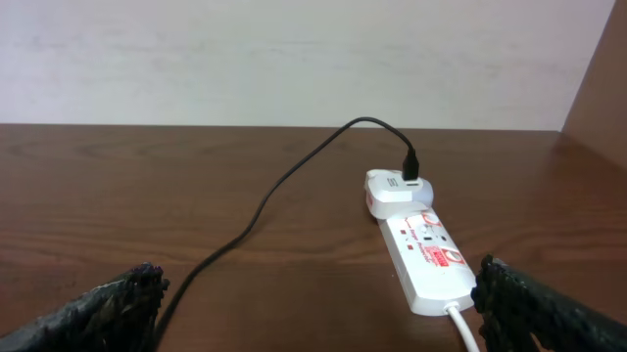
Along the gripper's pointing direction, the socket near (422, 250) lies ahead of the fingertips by 17.7 cm.
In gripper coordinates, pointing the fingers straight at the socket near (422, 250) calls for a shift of 10.7 cm to the right and 12.3 cm down.
